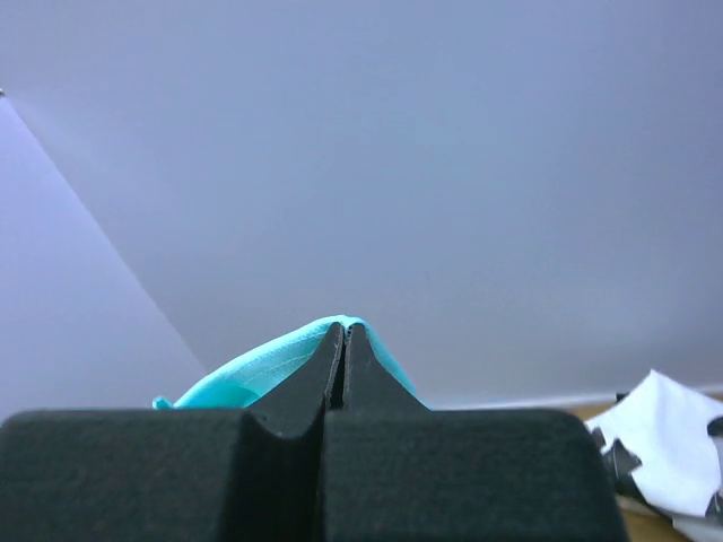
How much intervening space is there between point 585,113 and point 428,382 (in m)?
0.591

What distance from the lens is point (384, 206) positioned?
0.772 m

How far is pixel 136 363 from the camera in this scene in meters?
0.987

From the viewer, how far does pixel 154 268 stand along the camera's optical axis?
101.8 cm

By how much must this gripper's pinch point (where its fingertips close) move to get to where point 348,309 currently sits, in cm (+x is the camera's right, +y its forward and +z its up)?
(-2.7, 76.5, -5.5)

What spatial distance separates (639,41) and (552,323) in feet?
1.485

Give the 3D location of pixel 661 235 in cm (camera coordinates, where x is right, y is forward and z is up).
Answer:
(45.0, 66.5, 5.8)

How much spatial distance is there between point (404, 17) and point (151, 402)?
0.928m

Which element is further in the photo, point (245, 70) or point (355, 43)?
point (245, 70)

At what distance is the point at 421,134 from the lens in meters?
0.692

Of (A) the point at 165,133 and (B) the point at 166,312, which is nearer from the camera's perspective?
(A) the point at 165,133

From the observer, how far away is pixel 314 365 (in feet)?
0.346

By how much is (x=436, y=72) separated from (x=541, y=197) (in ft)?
0.812

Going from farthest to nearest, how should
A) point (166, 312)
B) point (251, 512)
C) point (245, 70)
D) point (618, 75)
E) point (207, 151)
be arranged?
point (166, 312), point (207, 151), point (245, 70), point (618, 75), point (251, 512)

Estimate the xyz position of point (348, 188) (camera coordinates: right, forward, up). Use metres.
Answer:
(-0.028, 0.776, 0.149)

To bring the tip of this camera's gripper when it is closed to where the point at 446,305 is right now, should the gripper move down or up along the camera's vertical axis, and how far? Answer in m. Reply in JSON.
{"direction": "down", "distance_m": 0.041}

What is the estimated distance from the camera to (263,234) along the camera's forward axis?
0.879 meters

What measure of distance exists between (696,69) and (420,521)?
2.366 ft

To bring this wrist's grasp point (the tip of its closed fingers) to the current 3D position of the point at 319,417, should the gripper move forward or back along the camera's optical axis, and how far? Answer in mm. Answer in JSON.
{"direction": "back", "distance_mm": 75}

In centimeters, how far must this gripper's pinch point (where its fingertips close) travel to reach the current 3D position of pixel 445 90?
59.0

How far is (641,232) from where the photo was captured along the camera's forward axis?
672mm

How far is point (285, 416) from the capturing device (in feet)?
0.246

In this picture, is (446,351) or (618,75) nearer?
(618,75)

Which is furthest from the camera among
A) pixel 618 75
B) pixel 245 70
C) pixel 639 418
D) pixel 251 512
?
pixel 245 70

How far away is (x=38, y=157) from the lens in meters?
0.899

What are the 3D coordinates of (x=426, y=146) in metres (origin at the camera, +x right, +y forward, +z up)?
(0.098, 0.700, 0.201)

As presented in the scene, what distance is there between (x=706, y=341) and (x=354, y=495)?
904mm
